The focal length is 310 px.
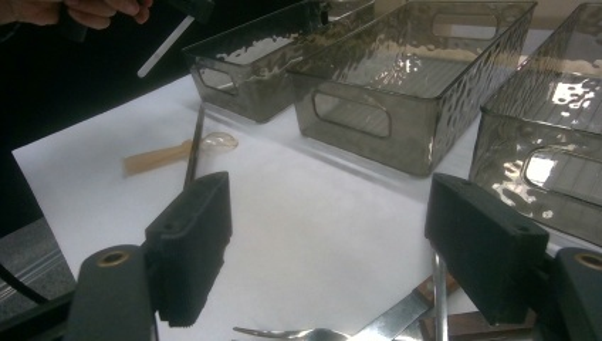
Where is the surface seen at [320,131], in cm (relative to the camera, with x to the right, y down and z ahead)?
(2.0, -4.1, 32.2)

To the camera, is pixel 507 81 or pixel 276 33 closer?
pixel 507 81

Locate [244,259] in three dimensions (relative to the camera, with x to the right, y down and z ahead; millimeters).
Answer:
(-42, 66, 232)

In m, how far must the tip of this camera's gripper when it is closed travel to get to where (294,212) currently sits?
0.15

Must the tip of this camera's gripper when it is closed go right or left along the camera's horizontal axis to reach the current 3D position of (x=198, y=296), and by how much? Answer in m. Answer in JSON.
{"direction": "left", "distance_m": 0.033}

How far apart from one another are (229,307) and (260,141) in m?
0.20

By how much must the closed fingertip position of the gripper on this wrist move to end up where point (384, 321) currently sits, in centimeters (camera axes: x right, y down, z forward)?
(3.8, 7.9, 6.1)

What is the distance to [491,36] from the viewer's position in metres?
0.39

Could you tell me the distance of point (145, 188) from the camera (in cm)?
32.0

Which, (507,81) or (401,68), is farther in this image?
(401,68)

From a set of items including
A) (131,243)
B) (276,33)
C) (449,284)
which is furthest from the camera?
(276,33)

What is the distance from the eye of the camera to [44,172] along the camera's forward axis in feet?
1.24

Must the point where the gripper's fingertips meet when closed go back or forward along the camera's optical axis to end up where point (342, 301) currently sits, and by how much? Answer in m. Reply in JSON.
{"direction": "forward", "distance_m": 0.082}

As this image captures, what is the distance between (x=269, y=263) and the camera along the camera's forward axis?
0.23 meters

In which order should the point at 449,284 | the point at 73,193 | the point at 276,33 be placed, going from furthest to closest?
the point at 276,33 → the point at 73,193 → the point at 449,284

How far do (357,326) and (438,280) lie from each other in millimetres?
55

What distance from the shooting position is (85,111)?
100.7 centimetres

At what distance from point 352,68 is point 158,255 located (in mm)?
363

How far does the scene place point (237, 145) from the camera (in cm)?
35.7

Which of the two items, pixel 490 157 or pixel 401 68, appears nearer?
pixel 490 157

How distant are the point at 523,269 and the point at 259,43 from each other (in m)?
0.52

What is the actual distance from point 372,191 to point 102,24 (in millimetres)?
321

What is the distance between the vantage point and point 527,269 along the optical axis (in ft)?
0.21

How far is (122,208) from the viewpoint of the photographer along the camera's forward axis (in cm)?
30.2

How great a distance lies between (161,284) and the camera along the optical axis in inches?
2.66

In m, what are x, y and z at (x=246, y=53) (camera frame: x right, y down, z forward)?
(-0.088, -0.191, 0.501)

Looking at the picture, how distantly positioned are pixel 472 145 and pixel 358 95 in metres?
0.12
